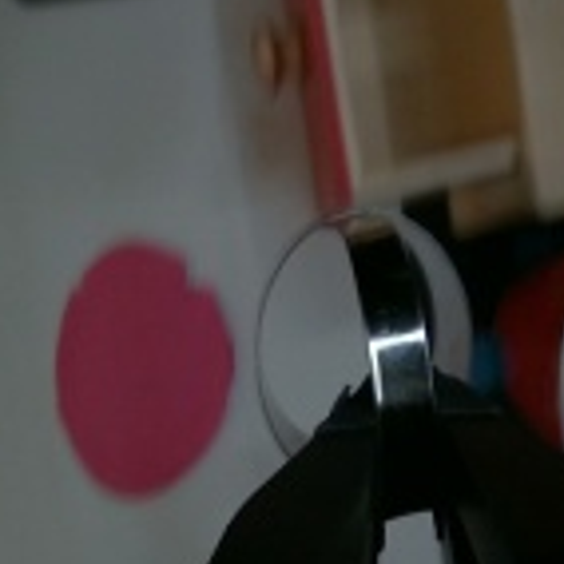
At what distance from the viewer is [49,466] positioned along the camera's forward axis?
0.321 meters

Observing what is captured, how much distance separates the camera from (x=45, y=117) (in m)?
0.315

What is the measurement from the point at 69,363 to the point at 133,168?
0.077 metres

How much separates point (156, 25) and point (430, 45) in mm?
139

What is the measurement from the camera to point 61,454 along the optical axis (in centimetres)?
32.1

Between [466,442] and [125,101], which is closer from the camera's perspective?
[466,442]

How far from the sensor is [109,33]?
1.037 ft

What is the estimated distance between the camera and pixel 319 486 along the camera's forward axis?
9.3cm

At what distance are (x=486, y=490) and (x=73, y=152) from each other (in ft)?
0.891

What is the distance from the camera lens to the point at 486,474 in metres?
0.090

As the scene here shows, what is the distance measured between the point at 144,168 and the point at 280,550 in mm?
257

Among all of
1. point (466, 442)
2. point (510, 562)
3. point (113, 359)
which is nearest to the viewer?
point (510, 562)

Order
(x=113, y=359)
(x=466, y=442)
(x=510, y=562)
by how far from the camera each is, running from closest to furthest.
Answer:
(x=510, y=562)
(x=466, y=442)
(x=113, y=359)

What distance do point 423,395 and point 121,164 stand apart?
9.36 inches

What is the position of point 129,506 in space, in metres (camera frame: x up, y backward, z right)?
(-0.086, -0.325, -0.077)

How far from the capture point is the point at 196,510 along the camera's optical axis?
32.7 centimetres

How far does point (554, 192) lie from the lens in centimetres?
23.7

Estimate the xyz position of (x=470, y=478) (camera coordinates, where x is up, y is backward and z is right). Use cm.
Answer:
(-2.3, -9.2, 2.9)

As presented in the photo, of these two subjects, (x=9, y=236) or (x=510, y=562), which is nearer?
(x=510, y=562)

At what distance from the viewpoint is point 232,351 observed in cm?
31.9

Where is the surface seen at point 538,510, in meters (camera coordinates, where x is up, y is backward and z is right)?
(-0.023, -0.080, 0.035)

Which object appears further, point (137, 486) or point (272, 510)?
point (137, 486)
